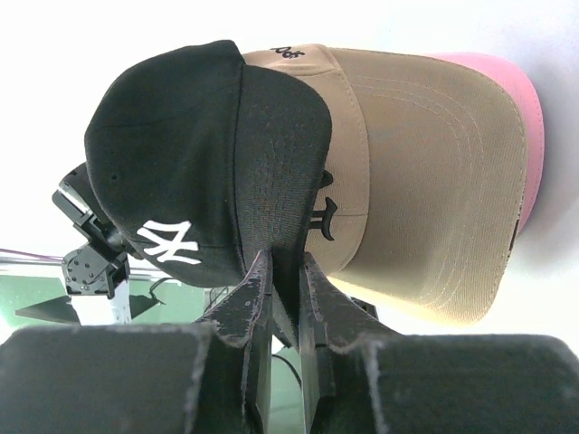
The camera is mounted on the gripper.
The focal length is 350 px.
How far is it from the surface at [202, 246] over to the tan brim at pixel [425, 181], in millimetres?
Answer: 117
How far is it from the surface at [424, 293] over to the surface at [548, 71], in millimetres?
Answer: 146
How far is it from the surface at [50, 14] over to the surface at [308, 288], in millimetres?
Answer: 656
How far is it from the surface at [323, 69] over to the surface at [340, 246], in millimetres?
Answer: 104
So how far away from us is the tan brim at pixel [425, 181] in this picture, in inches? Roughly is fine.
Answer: 7
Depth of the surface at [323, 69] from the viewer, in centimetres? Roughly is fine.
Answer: 21
